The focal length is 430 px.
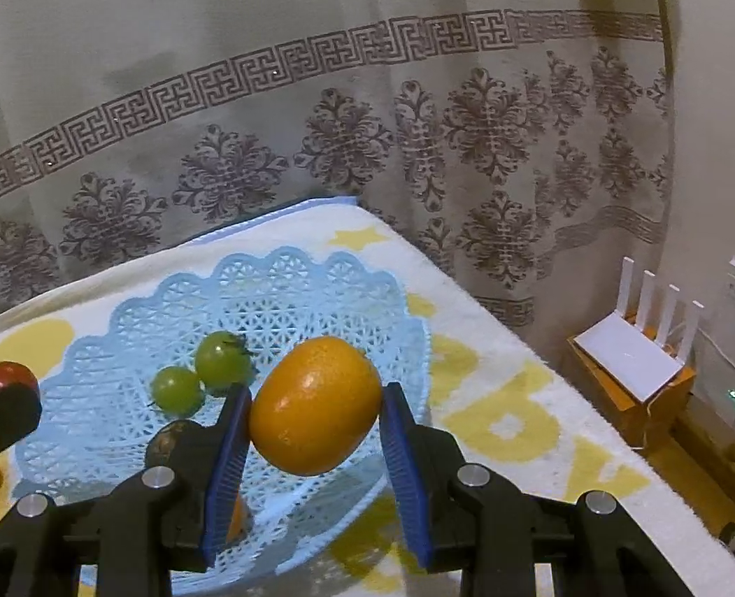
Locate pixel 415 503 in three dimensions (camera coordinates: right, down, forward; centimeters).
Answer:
(1.0, 4.1, 7.9)

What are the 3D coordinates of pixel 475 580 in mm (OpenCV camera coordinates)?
(18, 44, 55)

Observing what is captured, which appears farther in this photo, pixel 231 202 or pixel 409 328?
pixel 231 202

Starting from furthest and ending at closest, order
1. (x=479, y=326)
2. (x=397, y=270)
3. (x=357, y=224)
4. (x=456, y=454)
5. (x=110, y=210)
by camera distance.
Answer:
(x=110, y=210), (x=357, y=224), (x=397, y=270), (x=479, y=326), (x=456, y=454)

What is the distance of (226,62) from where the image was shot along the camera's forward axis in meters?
0.411

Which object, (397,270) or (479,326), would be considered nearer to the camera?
(479,326)

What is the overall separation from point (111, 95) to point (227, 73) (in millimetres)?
136

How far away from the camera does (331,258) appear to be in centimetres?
24.4

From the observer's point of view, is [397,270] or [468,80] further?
[468,80]

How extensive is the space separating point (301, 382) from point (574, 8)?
766 mm

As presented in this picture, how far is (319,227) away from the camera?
40.2 centimetres

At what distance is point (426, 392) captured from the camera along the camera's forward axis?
5.77 inches

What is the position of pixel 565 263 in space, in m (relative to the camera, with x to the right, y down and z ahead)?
(0.390, -0.066, 0.781)

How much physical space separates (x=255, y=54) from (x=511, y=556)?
0.500 metres

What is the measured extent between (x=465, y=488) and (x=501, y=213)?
515 millimetres

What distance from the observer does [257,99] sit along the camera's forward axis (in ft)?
1.462

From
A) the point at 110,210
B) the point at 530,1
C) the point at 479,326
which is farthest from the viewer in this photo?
the point at 530,1

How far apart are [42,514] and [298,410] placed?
6.6cm

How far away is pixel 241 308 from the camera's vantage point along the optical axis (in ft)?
0.883

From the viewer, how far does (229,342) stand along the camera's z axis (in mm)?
237

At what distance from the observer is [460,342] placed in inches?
9.86

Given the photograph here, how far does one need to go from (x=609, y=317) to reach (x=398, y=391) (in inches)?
36.71

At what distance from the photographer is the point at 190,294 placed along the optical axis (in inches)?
10.49
